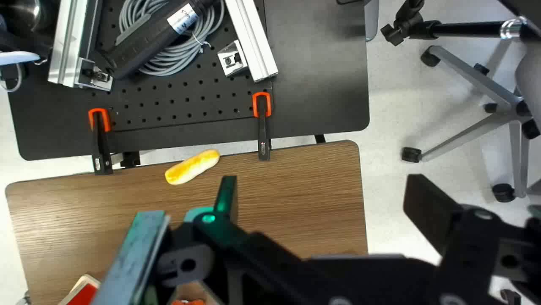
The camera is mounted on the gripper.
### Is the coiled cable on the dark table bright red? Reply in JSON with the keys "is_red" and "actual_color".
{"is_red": false, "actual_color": "grey"}

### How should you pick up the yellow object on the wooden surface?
Gently, across its narrow middle.

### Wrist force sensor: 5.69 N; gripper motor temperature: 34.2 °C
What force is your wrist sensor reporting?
My wrist force sensor reads 5.69 N.

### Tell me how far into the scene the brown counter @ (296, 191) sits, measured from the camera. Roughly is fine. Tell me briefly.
It's 54 centimeters away.

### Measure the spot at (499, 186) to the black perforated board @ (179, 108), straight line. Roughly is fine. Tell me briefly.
Close to 124 centimeters.

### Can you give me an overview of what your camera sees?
I'm looking down at a brown wood-grain surface with a yellow, elongated object near its edge, next to a dark table with a perforated section. The dark table holds metal rails, a coiled grey cable and two black clamps with orange parts. Dark parts of my gripper cover the lower area, and the wheeled base of a chair stands on the pale floor to the right.

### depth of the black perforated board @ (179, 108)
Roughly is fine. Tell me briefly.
Roughly 51 centimeters.

